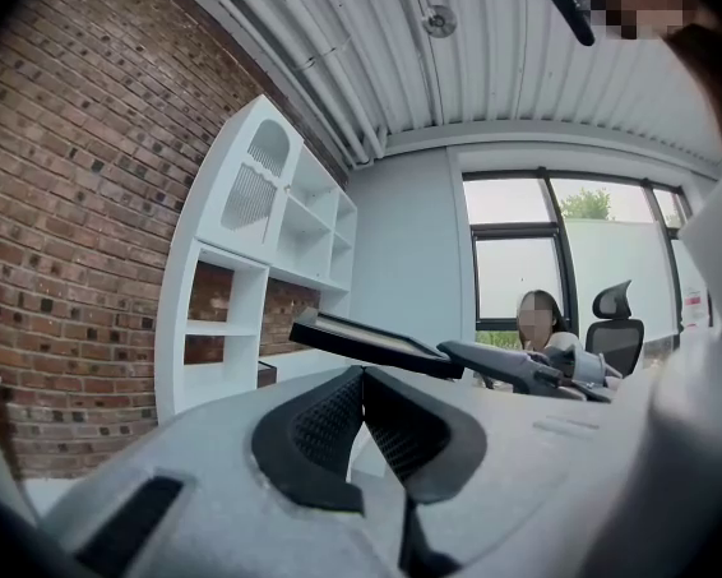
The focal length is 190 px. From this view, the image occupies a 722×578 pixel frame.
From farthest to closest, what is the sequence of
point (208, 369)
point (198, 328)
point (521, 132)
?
point (521, 132) → point (208, 369) → point (198, 328)

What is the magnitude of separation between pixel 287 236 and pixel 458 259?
1.21m

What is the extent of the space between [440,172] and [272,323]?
71.36 inches

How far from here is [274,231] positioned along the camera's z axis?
2.233 feet

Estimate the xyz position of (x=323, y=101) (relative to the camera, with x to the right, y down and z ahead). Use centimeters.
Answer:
(-26.7, -128.2, 96.7)

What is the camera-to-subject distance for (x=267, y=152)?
623mm

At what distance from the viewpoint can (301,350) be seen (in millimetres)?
1290

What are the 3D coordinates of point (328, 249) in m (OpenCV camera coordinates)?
(-0.187, -0.225, 1.074)

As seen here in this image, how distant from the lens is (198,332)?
0.44 metres

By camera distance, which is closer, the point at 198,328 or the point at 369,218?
the point at 198,328

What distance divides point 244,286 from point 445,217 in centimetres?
147.6

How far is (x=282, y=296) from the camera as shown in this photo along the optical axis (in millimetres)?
1147

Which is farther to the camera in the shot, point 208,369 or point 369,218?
point 369,218

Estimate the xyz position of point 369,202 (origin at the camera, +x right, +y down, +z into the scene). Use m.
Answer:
(0.076, -0.806, 1.678)

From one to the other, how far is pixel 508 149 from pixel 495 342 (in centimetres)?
179.6

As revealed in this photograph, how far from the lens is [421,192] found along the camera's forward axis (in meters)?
1.52

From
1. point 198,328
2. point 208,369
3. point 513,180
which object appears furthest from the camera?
point 513,180

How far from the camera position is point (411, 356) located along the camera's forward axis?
0.487 ft

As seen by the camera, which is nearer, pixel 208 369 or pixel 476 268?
pixel 208 369

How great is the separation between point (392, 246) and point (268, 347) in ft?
3.81

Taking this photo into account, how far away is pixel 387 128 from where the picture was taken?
5.076 feet

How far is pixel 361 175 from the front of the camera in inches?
69.43

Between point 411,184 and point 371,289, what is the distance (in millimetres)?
1017
